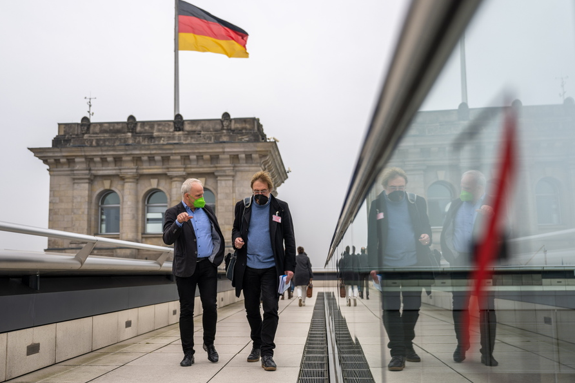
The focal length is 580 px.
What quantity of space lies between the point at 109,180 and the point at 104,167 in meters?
0.79

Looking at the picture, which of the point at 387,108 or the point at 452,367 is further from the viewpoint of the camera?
the point at 387,108

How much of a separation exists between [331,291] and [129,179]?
26935mm

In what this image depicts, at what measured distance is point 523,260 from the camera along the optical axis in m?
0.78

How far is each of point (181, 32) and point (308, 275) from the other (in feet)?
64.0

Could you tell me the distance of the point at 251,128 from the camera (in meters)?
33.1

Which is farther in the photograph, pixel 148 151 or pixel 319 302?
pixel 148 151

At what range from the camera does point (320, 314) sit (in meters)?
13.4

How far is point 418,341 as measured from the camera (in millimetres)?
1456

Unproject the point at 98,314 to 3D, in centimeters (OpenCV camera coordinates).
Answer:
(-223, 146, 682)

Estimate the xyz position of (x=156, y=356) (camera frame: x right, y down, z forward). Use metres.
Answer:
(-1.44, 1.80, 6.32)

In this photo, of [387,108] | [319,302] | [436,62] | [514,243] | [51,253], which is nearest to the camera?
[514,243]

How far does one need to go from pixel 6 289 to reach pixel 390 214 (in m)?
4.29

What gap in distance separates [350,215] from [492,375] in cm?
282

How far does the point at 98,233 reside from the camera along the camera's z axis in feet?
111

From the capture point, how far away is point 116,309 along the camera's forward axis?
24.2 ft

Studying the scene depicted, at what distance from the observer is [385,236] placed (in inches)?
76.0

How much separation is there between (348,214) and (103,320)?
4.27 metres

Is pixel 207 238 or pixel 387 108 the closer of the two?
pixel 387 108

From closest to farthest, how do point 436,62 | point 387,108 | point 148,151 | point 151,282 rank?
point 436,62, point 387,108, point 151,282, point 148,151

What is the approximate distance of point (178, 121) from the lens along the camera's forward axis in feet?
110

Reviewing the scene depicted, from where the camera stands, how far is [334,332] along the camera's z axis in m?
5.85

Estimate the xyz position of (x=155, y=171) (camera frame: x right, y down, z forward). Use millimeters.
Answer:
(-7631, -1169, 33231)
